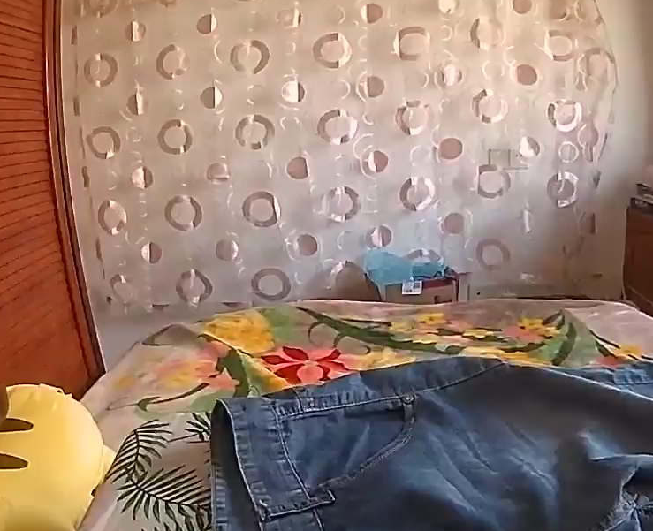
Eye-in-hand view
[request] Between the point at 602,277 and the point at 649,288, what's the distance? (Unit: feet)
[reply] approximately 0.8 ft
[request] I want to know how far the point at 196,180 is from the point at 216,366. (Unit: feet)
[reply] approximately 3.7 ft
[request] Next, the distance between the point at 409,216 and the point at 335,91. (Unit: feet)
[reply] approximately 1.9 ft
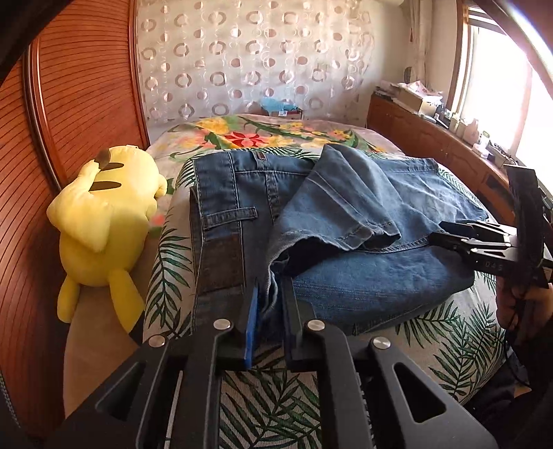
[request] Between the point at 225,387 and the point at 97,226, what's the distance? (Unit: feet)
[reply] approximately 1.1 ft
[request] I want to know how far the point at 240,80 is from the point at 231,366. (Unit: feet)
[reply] approximately 6.6 ft
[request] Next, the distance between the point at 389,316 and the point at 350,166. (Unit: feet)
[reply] approximately 0.6 ft
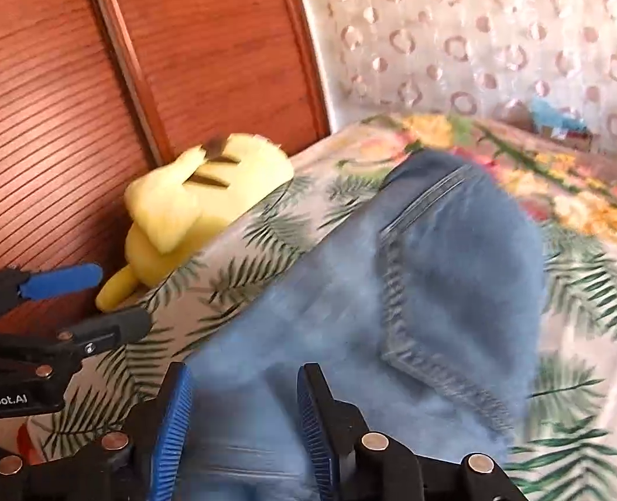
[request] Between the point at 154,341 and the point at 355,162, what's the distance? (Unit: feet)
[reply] approximately 2.8 ft
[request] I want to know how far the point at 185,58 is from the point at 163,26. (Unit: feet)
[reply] approximately 0.3 ft
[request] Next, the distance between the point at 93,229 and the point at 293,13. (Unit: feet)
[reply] approximately 3.2 ft
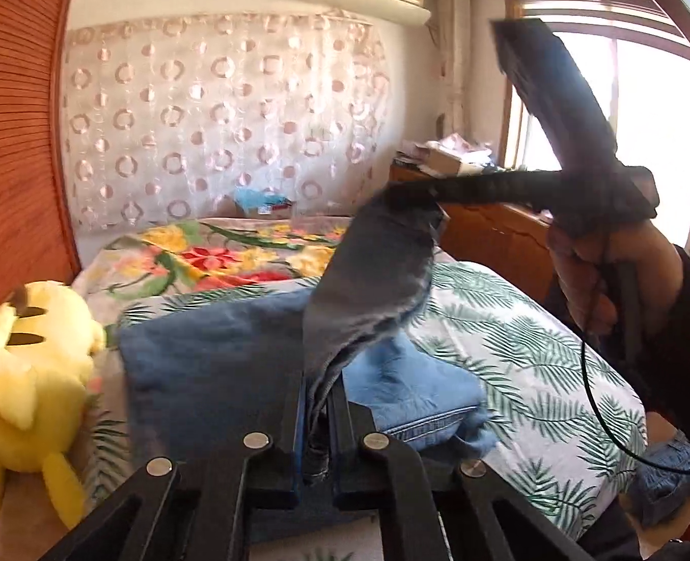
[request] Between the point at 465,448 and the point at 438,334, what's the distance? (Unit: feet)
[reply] approximately 0.7 ft
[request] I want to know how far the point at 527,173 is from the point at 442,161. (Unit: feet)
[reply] approximately 6.3 ft
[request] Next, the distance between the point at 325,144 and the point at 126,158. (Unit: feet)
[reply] approximately 4.2 ft
